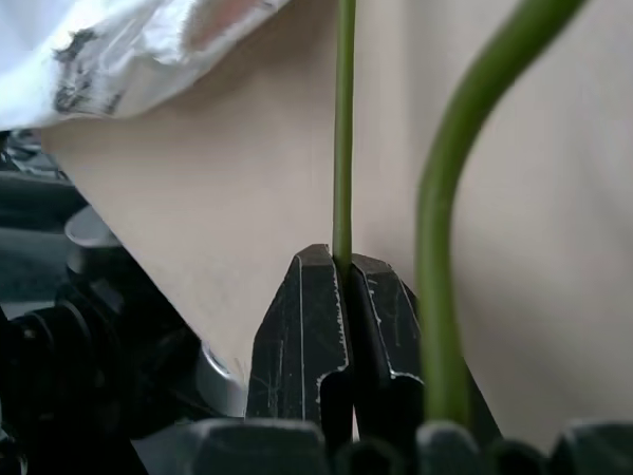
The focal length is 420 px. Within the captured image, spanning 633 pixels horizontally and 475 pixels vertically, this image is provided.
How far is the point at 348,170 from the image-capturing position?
92mm

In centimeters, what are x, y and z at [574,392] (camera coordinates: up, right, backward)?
(-3.3, 5.6, -9.1)

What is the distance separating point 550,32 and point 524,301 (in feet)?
0.189

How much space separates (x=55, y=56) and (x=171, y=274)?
84 mm

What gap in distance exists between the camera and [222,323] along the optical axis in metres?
0.151

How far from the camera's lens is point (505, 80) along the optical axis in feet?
0.207

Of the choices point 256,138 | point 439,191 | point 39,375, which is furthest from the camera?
point 39,375

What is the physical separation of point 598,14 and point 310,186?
3.02 inches

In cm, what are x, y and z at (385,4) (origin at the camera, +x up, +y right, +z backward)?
(6.0, 1.8, -10.8)

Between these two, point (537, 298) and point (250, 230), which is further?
point (250, 230)

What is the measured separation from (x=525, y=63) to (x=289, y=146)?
0.071m

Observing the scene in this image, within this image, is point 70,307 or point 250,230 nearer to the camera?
point 250,230

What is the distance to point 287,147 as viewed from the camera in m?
0.126

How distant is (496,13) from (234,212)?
0.094m

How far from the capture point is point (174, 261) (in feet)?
0.537

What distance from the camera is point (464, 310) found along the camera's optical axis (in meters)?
0.102

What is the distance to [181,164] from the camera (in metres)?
0.156

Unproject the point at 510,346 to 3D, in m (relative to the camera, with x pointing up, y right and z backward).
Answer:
(-0.025, 0.045, -0.097)

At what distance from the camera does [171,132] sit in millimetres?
158

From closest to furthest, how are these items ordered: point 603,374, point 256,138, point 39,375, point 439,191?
point 439,191 < point 603,374 < point 256,138 < point 39,375

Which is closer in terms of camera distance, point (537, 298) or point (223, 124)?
point (537, 298)

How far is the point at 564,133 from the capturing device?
9.1 cm

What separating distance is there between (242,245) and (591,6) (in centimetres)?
11.1
